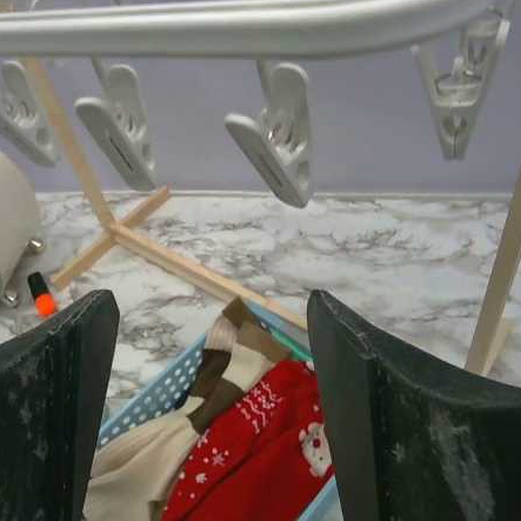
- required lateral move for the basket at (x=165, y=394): left
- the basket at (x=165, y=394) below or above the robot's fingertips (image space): below
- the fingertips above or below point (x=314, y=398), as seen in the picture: above
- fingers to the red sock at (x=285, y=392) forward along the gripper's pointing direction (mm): 113
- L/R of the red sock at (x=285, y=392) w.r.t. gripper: right
